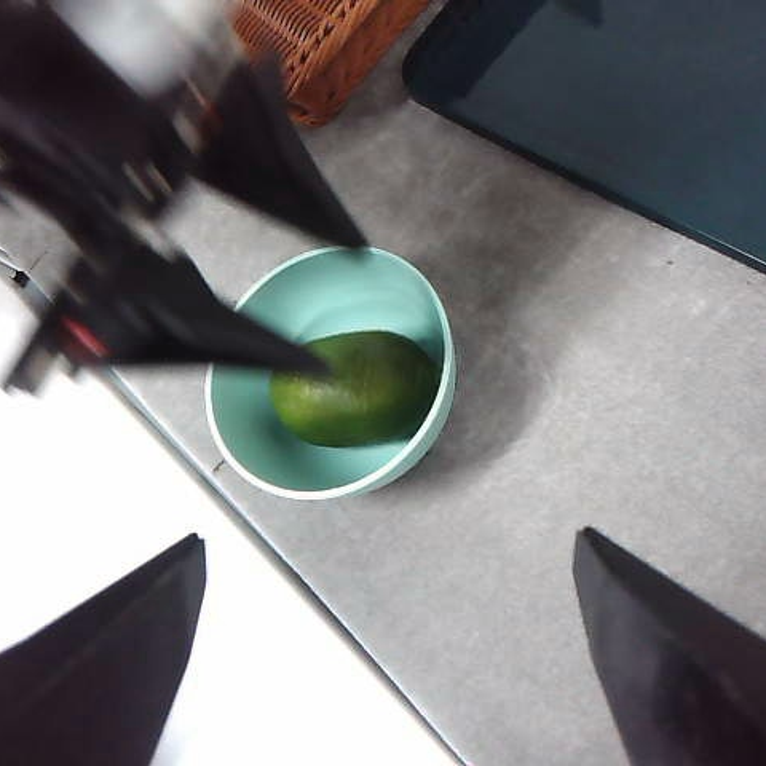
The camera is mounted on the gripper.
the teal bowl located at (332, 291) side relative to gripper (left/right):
Left.
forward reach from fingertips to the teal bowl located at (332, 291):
248 millimetres.
